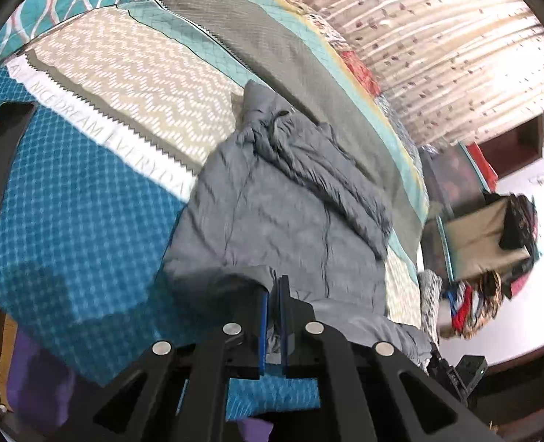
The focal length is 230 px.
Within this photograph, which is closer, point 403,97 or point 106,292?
point 106,292

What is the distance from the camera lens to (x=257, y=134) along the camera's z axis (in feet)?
1.087

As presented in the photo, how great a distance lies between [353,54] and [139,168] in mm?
907

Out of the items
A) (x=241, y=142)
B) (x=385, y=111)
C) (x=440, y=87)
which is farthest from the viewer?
(x=440, y=87)

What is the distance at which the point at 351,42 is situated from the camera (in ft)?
3.080

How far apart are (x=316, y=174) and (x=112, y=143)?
339mm

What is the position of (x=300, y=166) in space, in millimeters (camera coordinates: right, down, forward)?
(51, -95, 384)

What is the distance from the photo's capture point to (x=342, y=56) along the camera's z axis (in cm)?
60.2

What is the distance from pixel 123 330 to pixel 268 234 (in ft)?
0.691

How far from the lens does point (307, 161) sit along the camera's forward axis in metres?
0.407

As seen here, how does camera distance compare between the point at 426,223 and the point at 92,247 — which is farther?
the point at 426,223

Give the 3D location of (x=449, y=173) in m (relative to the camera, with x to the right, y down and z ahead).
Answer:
(1.203, -0.331, 1.152)

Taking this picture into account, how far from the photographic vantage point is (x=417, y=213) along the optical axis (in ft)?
2.853

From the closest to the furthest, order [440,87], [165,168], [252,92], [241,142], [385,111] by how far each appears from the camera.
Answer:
[165,168]
[241,142]
[252,92]
[385,111]
[440,87]

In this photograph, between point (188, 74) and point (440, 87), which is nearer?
point (188, 74)

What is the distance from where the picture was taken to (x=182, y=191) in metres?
0.253

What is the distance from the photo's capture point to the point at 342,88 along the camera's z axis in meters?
0.600

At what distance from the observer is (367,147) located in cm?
67.8

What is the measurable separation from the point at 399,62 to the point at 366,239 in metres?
1.249

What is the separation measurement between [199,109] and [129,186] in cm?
18.7

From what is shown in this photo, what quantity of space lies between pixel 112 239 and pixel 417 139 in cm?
186.2

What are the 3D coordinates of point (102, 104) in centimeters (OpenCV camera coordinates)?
(-22.6, -15.8, 20.6)

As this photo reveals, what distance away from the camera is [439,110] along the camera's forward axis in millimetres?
1110
